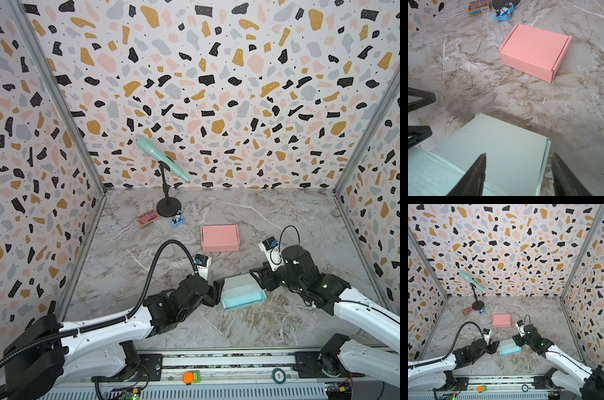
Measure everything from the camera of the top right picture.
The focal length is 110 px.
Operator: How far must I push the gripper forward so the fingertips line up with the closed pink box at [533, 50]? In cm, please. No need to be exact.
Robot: 22 cm
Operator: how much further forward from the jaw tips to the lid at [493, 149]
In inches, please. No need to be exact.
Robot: 2 in
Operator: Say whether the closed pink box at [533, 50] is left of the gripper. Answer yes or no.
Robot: No
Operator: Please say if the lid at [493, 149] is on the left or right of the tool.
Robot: Left
